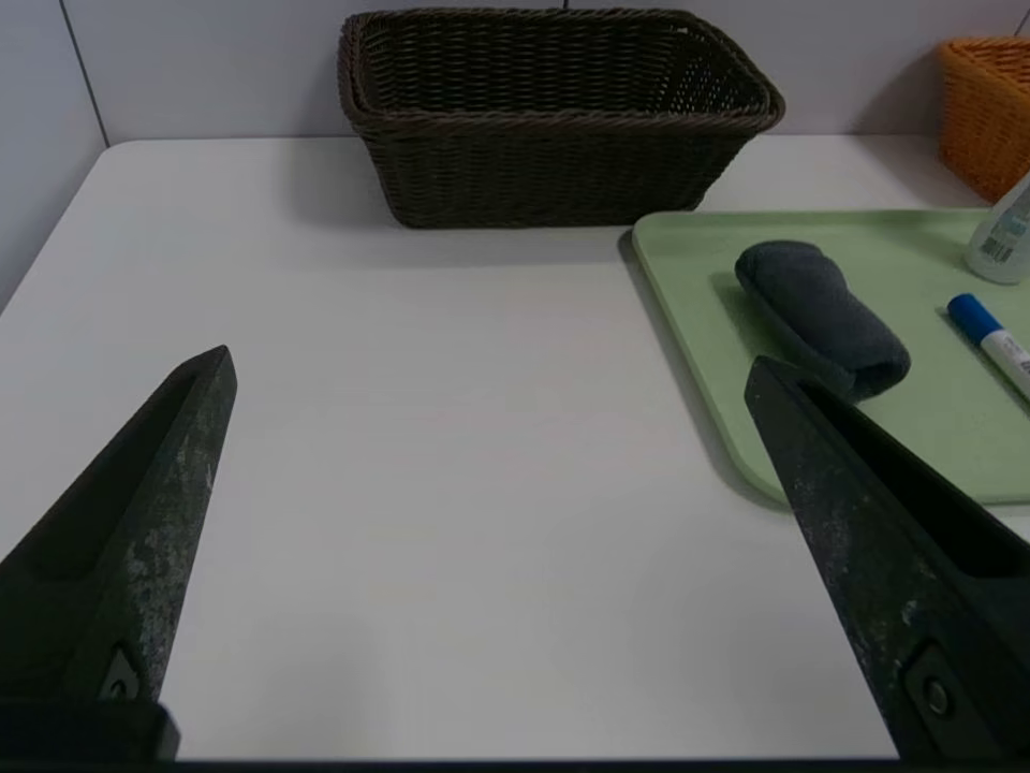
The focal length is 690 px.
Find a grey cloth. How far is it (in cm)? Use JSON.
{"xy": [844, 347], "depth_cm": 35.9}
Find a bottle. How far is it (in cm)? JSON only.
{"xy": [1020, 234], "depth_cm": 44.8}
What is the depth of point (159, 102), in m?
0.595
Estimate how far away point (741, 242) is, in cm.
50.3
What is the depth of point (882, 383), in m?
0.363
